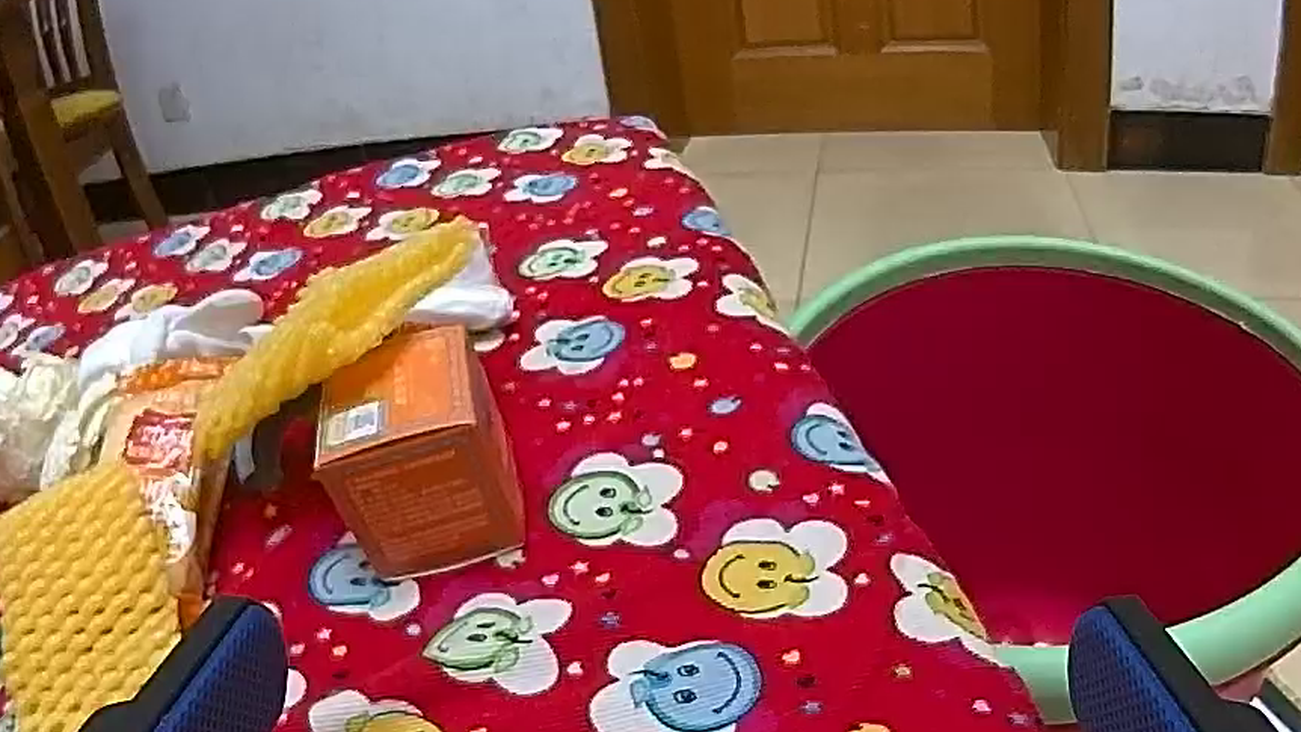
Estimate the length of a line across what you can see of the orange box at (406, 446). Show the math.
Physical size ≈ 6.4 cm
Opposite edges: (377, 346), (444, 571)
Size in pixels = √((444 - 377)² + (571 - 346)²) = 235 px
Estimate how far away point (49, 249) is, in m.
1.326
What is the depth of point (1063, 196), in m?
1.599
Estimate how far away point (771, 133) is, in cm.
199.5
